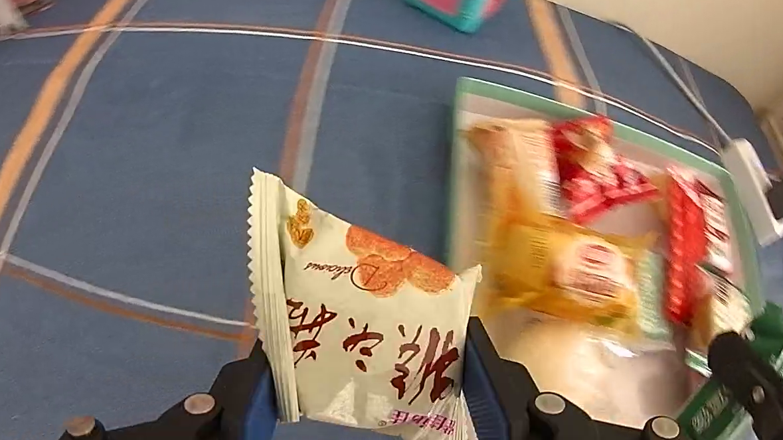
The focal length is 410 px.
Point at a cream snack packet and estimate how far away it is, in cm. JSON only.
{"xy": [362, 322], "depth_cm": 10.1}
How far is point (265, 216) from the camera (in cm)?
10.3
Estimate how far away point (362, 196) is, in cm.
24.8
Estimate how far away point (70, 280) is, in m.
0.200
